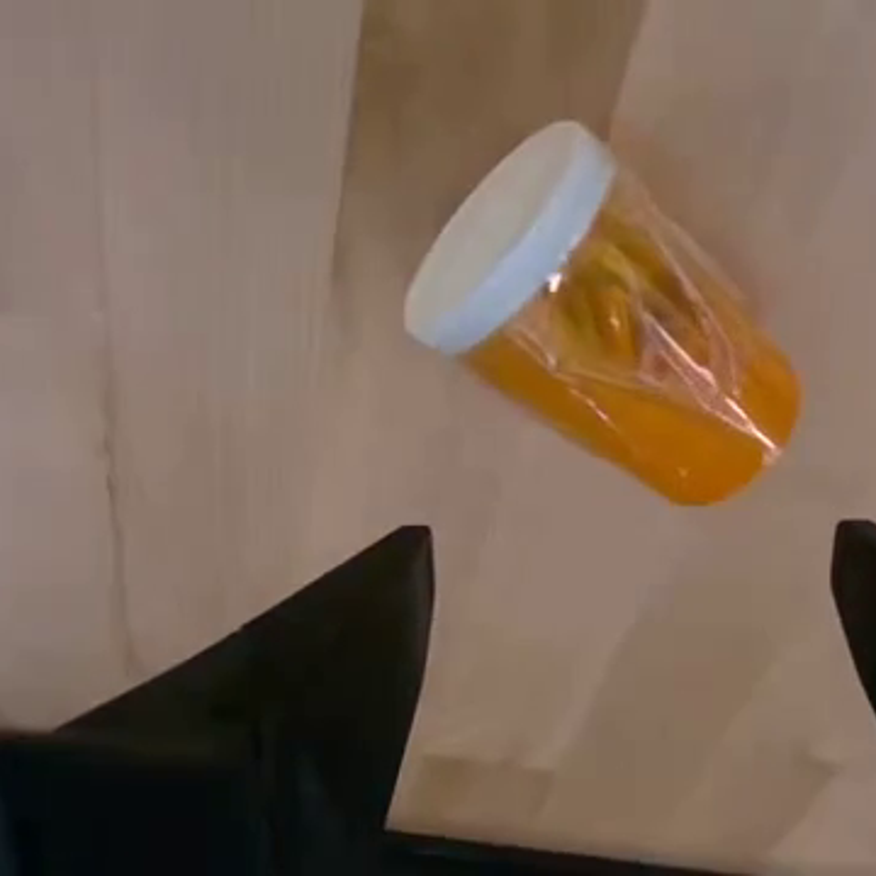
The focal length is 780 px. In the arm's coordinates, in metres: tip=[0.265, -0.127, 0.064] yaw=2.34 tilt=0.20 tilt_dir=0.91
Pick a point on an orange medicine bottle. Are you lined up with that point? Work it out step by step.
Orange medicine bottle: pixel (607, 317)
Spot straight below the gripper: (606, 444)
Error right in the picture: about -0.001 m
Error up in the picture: about 0.023 m
Picture right, in the arm's axes = (cos(yaw), sin(yaw)) = (cos(2.34), sin(2.34)) = (-0.696, 0.718)
Picture up, in the arm's axes = (-sin(yaw), cos(yaw)) = (-0.718, -0.696)
Move = error right * picture right + error up * picture up = -0.001 * (-0.696, 0.718) + 0.023 * (-0.718, -0.696) = (-0.016, -0.017) m
New position = tip + move = (0.265, -0.127) + (-0.016, -0.017) = (0.249, -0.144) m
Length of the move = sqrt((-0.016)^2 + (-0.017)^2) = 0.023 m
Lined up (within 0.02 m)? 0.023 >= 0.02, so no
